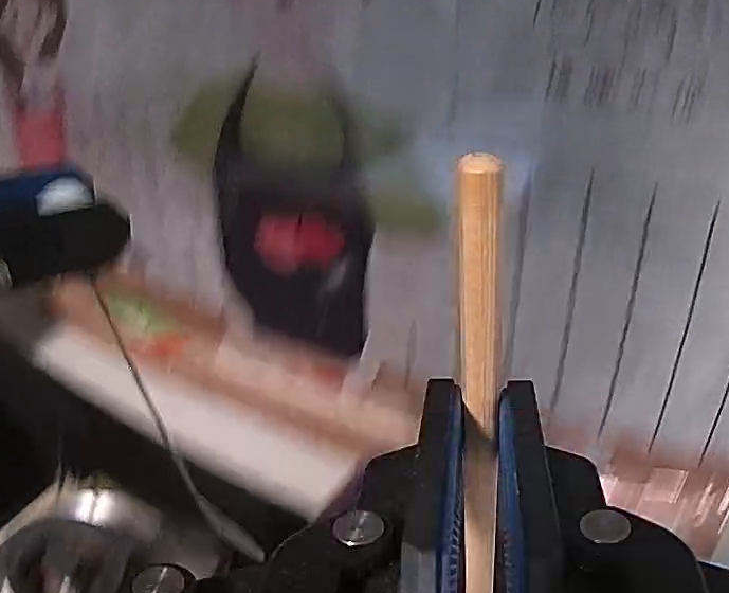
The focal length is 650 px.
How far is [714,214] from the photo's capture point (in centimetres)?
35.1

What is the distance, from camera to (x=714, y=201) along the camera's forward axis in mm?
347

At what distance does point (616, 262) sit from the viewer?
1.313 ft

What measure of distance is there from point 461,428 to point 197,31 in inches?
18.65

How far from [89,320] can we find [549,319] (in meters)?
0.580

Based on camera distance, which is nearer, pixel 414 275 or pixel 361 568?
pixel 361 568

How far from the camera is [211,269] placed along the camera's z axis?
615 millimetres

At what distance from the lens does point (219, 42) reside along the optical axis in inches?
19.21

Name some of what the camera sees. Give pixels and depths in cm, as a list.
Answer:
- gas stove burner [58, 553]: 46.1 cm
- wooden chopstick [479, 274]: 12.4 cm

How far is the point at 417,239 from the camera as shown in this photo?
1.553 ft

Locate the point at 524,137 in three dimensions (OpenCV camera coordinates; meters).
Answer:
(0.100, -0.100, 0.394)

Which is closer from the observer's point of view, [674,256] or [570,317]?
[674,256]

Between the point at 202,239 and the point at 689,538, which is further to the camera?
the point at 202,239

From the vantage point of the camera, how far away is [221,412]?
67.4cm

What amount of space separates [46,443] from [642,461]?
0.575 meters

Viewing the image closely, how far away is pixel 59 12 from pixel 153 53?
6.42 inches

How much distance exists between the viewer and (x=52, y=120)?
0.663 m

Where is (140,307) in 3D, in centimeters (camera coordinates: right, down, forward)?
(-25.6, 1.7, 71.2)
